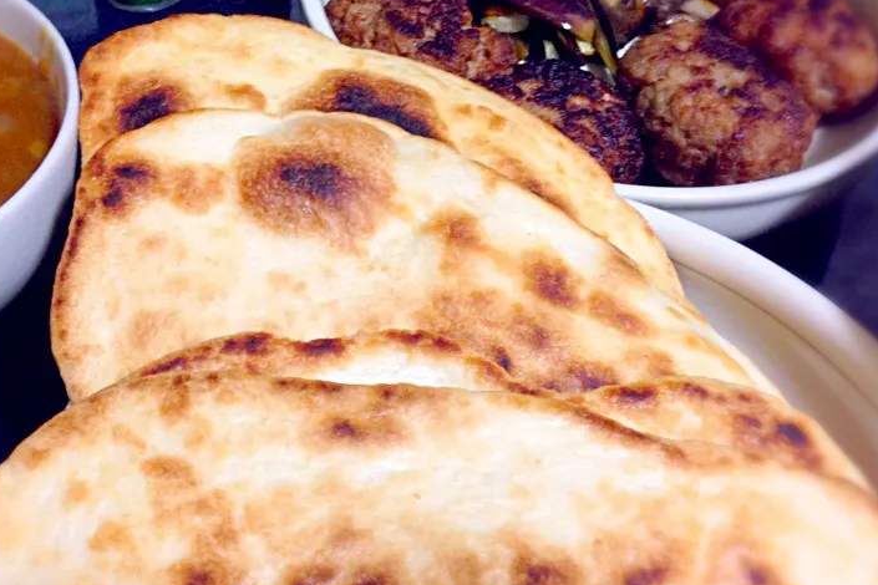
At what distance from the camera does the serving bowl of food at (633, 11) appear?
Approximately 48.6 centimeters.
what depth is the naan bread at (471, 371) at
Approximately 33.8 centimeters.
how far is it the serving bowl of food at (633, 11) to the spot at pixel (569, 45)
Approximately 3.2 centimeters.
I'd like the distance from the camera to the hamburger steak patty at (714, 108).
Approximately 43.3 centimeters.
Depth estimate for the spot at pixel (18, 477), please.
Approximately 33.0 centimeters.
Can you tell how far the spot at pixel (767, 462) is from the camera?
Approximately 32.8 centimeters.
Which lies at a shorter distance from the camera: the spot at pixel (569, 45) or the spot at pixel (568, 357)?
The spot at pixel (568, 357).
